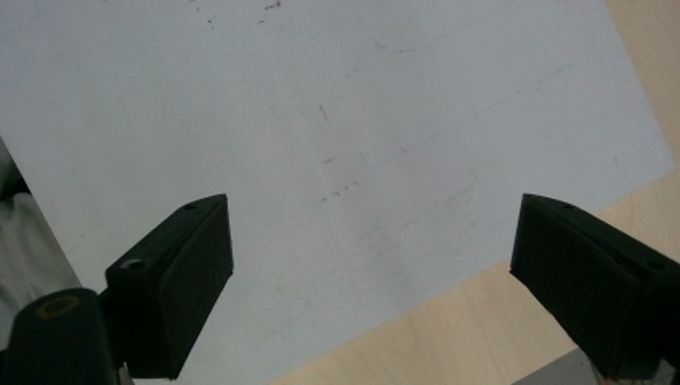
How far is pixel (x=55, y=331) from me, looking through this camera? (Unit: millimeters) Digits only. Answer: 54
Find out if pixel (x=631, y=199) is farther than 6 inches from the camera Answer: yep
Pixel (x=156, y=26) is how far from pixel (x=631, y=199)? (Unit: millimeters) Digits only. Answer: 442
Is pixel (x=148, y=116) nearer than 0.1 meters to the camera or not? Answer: nope
